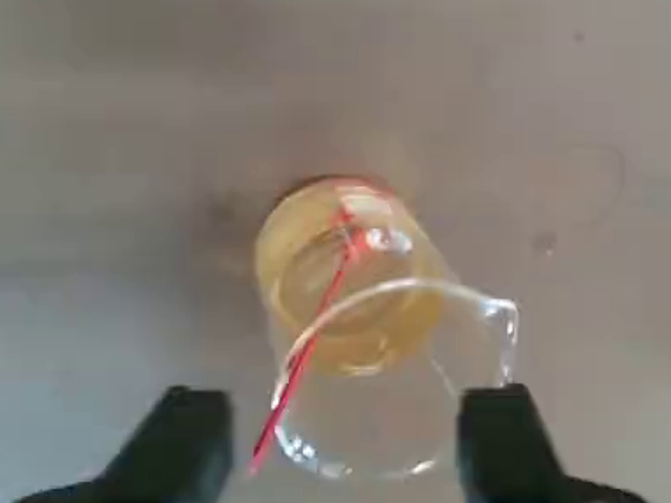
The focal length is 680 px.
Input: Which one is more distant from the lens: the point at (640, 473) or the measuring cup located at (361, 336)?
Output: The point at (640, 473)
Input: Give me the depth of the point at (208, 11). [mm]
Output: 242 mm
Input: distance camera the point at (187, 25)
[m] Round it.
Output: 0.24 m
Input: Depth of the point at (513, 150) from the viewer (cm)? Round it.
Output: 29 cm
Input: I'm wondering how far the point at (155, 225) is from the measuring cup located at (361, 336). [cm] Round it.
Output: 9 cm
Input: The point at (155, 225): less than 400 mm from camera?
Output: Yes
